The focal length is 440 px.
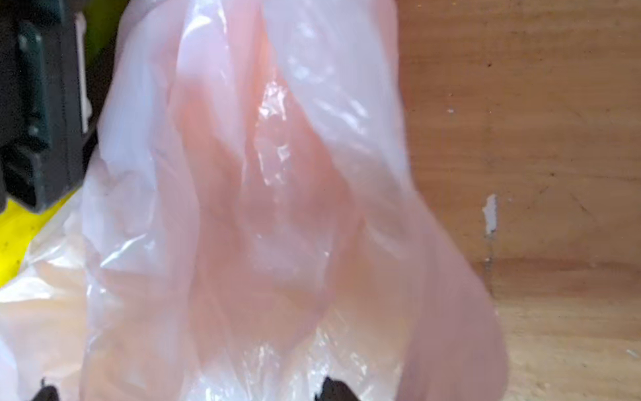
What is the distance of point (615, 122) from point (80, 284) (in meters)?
0.168

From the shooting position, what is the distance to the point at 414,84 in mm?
169

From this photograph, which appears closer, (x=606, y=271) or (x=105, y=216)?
(x=105, y=216)

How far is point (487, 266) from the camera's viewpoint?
0.175 m

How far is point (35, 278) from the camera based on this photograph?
112mm

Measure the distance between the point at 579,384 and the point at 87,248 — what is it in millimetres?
160

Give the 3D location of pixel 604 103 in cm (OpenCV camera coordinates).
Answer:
(8.3, -3.0, 16.6)

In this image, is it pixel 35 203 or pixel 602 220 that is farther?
pixel 602 220

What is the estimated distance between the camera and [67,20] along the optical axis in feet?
0.267

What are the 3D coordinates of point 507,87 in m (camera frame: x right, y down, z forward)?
(0.058, -0.036, 0.167)

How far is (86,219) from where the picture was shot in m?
0.104

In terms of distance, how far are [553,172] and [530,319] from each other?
0.046 metres

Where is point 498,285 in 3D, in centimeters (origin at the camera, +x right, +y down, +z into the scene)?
(5.6, 2.5, 17.6)

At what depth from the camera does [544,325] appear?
6.91 inches

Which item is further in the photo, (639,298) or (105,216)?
(639,298)

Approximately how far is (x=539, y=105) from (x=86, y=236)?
0.481 ft

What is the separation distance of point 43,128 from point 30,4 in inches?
1.02

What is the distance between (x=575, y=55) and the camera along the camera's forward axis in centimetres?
16.4

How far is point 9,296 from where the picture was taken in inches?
4.36

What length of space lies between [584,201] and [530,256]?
0.022m

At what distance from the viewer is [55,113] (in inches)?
3.48
